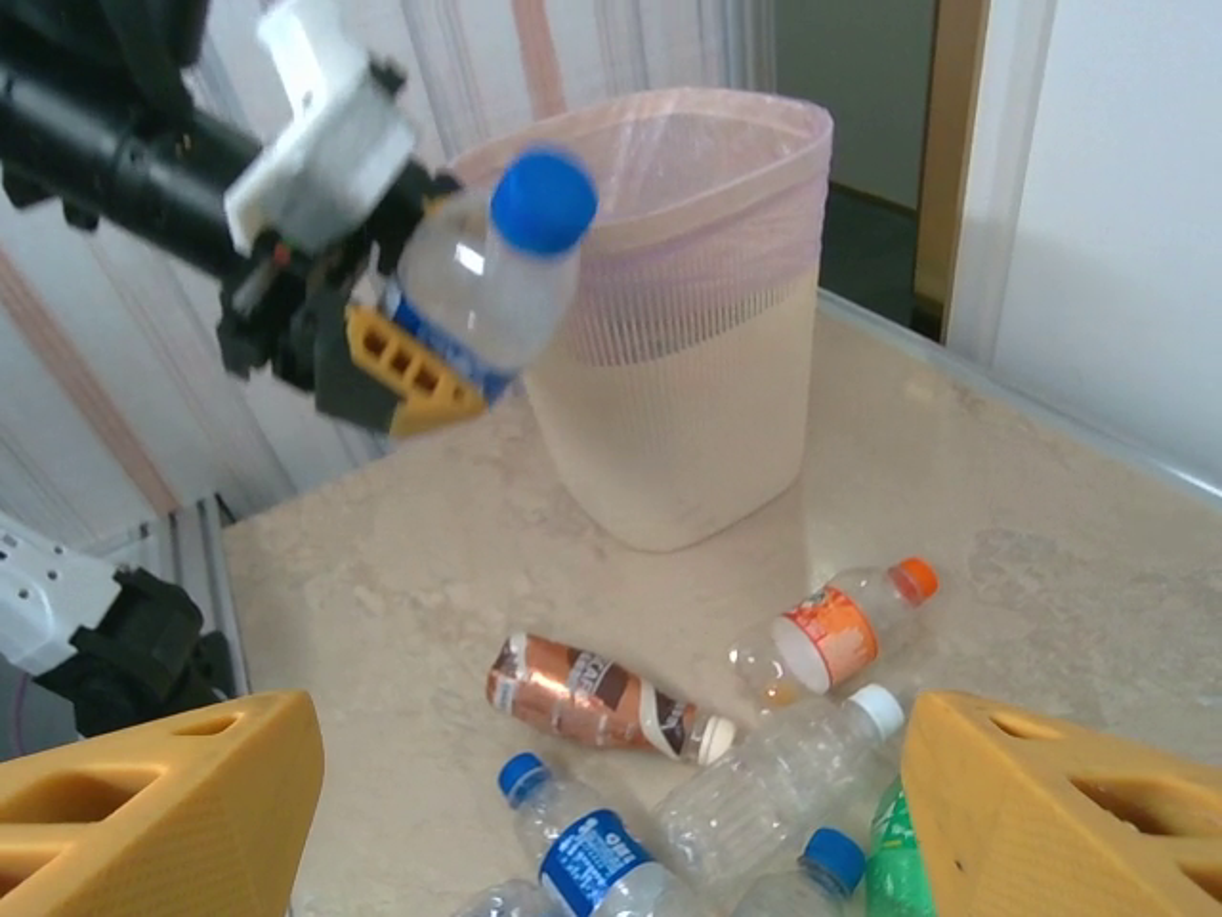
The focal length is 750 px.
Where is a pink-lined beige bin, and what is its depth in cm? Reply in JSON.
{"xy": [688, 325], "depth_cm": 49.8}
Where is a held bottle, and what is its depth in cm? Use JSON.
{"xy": [487, 268], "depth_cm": 25.1}
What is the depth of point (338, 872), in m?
0.47
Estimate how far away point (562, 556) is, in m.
0.66
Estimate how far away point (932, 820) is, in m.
0.09
